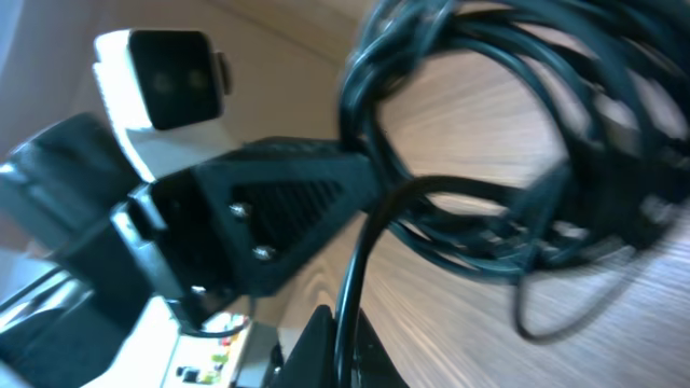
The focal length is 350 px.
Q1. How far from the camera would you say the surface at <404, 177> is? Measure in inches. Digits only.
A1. 4.9

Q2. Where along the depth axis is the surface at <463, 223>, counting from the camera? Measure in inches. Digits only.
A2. 4.5

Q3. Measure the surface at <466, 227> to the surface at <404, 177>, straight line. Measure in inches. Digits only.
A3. 1.1

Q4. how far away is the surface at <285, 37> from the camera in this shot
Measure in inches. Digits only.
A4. 32.2

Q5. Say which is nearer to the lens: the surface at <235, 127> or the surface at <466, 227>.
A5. surface at <466, 227>

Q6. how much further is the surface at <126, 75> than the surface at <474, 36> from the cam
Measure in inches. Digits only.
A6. 2.2

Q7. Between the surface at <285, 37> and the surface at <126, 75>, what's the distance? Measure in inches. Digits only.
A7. 29.3

